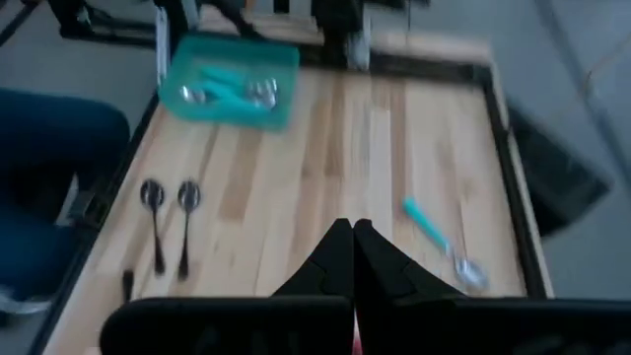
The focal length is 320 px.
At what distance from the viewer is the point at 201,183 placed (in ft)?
1.97

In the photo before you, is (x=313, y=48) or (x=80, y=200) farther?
(x=313, y=48)

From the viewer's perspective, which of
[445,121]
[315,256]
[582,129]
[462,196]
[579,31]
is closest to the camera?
[315,256]

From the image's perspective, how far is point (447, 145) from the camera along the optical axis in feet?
2.25

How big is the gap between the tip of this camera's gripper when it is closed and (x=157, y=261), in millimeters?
502

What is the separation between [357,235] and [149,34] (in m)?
0.88

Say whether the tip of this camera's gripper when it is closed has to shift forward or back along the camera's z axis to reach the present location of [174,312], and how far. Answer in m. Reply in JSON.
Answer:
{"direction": "back", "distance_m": 0.074}

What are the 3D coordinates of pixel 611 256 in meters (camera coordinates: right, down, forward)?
(1.393, 0.368, 1.488)

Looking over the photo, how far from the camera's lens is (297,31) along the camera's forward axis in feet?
2.67

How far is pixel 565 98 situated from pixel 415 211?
2220 millimetres

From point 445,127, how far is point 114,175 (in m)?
0.67

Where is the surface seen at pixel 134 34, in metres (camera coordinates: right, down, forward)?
(-0.437, -0.349, 0.765)

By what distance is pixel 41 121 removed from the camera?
2.312 ft

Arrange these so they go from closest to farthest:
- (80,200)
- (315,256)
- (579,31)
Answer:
(315,256)
(80,200)
(579,31)

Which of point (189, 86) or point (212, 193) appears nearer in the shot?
point (212, 193)

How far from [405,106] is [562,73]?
2252 millimetres

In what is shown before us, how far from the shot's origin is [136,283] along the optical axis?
1.639 ft

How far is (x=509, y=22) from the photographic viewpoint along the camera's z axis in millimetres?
2568

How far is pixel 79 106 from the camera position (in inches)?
29.17

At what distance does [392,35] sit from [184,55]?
0.53 m

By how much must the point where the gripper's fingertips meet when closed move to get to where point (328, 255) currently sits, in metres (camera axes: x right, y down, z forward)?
(-0.007, 0.000, -0.033)

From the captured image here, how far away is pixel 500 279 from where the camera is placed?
541 millimetres

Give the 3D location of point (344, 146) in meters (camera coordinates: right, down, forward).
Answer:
(0.061, -0.067, 0.667)

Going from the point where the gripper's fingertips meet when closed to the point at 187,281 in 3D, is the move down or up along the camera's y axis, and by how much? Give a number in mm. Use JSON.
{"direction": "down", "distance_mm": 145}

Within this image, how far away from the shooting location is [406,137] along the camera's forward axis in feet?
2.27

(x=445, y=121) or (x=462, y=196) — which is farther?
(x=445, y=121)

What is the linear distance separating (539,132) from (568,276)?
2.569 ft
